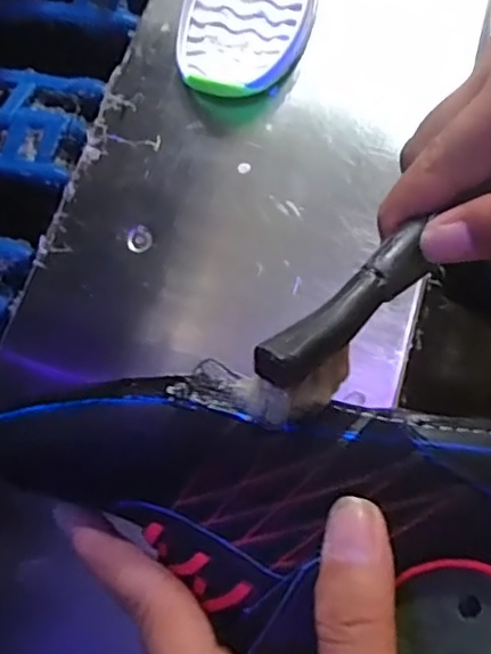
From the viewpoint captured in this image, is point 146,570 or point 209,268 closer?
point 146,570

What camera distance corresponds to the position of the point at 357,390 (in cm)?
36.1

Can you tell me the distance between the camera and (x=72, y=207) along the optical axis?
1.449ft

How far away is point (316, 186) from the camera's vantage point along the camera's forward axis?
1.312 ft

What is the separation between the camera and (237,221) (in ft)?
1.335

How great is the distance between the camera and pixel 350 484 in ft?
0.675

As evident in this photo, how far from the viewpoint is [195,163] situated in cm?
42.5

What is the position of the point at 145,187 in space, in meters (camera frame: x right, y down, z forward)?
(-0.061, -0.092, 0.432)

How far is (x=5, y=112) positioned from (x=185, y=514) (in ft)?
1.324

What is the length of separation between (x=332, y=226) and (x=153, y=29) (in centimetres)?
20.5

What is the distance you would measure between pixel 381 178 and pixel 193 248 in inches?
4.84

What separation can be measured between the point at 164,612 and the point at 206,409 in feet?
0.206

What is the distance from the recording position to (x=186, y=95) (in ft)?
1.437

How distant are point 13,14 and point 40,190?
0.537ft

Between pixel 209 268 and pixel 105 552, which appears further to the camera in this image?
pixel 209 268

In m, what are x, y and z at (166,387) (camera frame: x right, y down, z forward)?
(-0.022, 0.017, 0.214)

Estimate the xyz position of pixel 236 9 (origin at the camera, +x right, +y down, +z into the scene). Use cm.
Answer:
(-0.5, -22.0, 43.9)

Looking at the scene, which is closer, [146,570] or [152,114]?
[146,570]

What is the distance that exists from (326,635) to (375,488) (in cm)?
4.2

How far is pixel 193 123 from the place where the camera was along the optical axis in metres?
0.432

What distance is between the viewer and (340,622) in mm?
185
